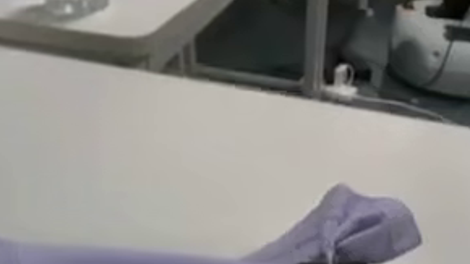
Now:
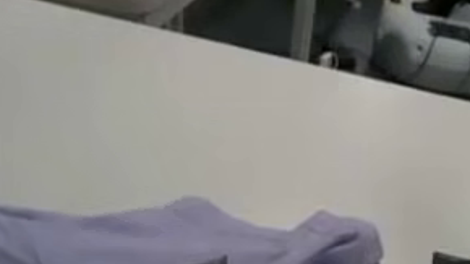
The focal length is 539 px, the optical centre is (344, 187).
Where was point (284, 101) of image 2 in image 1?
[292, 149]
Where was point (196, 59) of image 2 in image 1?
[198, 106]
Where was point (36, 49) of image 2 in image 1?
[29, 109]
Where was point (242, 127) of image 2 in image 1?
[247, 184]
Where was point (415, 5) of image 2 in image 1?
[429, 10]
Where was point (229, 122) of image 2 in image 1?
[233, 179]
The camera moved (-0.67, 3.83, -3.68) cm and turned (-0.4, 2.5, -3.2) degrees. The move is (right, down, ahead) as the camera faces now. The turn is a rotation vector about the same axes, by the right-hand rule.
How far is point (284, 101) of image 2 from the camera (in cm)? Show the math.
In image 1: (292, 149)
Lens distortion: small
Corrected for the turn = (292, 149) rotated by (0.4, -2.5, 3.2) degrees = (270, 141)
Shift in y = 141 - 101 = 40 px
Pixels from centre = 141 - 187 = -46 px
Depth = (focal length × move down - pixels from centre × move ahead) / shift = (539 × 3.83 - (-46) × (-3.68)) / 40 = (2064.37 - 169.28) / 40 = 1895.09 / 40 = 47.4 cm
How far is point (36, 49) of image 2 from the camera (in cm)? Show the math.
In image 1: (29, 109)
Lens distortion: small
Corrected for the turn = (29, 109) rotated by (0.4, -2.5, 3.2) degrees = (1, 84)
Shift in x = 1 - 36 = -35 px
Pixels from centre = 1 - 344 = -343 px
Depth = (focal length × move right - pixels from centre × move ahead) / shift = (539 × (-0.67) - (-343) × (-3.68)) / (-35) = (-361.13 - 1262.24) / (-35) = -1623.37 / (-35) = 46.4 cm
